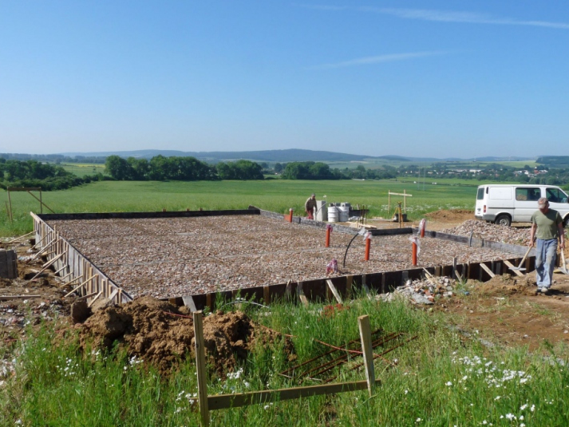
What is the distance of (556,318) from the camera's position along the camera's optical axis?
303 inches

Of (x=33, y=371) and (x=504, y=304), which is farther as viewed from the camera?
(x=504, y=304)

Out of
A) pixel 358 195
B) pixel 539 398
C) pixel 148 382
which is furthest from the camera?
pixel 358 195

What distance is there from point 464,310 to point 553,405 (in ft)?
15.7

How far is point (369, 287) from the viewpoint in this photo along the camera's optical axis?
397 inches

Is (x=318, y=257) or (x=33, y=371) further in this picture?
(x=318, y=257)

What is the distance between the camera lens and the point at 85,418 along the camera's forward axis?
4120 mm

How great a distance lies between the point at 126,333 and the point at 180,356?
92cm

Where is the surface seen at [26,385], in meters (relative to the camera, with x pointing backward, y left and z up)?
(-5.15, 2.50, -1.67)

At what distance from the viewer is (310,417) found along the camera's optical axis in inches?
171

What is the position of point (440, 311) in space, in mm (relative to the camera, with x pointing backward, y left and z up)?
(-8282, -2480, -1557)

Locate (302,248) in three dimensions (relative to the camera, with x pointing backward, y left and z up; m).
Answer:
(-14.58, -0.51, -0.98)

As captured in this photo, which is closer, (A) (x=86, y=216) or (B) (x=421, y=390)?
(B) (x=421, y=390)

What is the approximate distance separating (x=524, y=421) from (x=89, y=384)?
11.7ft

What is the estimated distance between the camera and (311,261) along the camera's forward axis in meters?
12.6

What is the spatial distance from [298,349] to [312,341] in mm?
211

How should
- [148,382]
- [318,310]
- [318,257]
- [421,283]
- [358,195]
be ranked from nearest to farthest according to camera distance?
[148,382] → [318,310] → [421,283] → [318,257] → [358,195]

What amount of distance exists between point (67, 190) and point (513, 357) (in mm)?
64985

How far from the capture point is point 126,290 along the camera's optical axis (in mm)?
9572

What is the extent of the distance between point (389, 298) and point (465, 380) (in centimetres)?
469

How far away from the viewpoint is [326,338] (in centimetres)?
628

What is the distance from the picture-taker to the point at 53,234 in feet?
49.9

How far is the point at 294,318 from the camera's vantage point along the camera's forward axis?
6.92m
